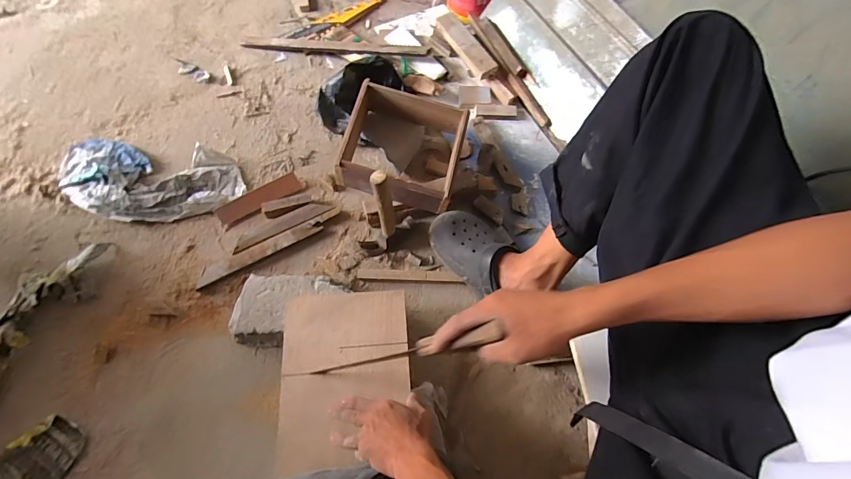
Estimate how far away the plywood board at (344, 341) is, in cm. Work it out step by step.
Edge pixels: (343, 293), (343, 466)
Physical size ≈ 27.6 cm
Apparent size = 466 − 293 = 173 px
Focal length ≈ 380 px
Distance from the camera = focal length × physical size / apparent size = 380 × 27.6 / 173 = 60.6 cm
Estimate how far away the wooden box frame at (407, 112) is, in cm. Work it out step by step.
Edge pixels: (344, 131), (458, 164)
Physical size ≈ 24.0 cm
Apparent size = √((458 − 344)² + (164 − 131)²) = 119 px
Distance from the camera = focal length × physical size / apparent size = 380 × 24.0 / 119 = 76.6 cm
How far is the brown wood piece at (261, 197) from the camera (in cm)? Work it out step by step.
Edge pixels: (218, 219), (298, 179)
Physical size ≈ 18.9 cm
Apparent size = √((298 − 218)² + (219 − 179)²) = 89 px
Distance from the camera = focal length × physical size / apparent size = 380 × 18.9 / 89 = 80.7 cm
